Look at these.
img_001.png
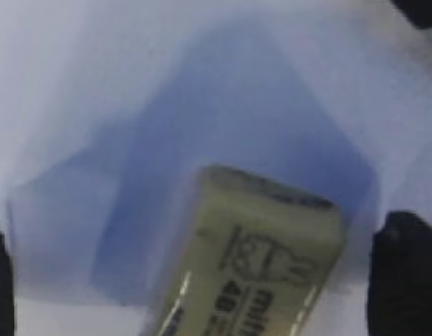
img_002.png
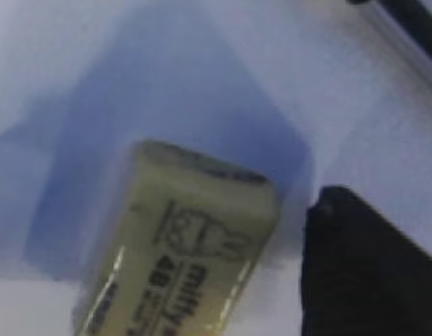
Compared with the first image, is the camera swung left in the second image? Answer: No.
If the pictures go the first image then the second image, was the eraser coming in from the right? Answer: Yes.
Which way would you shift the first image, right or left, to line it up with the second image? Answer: Left.
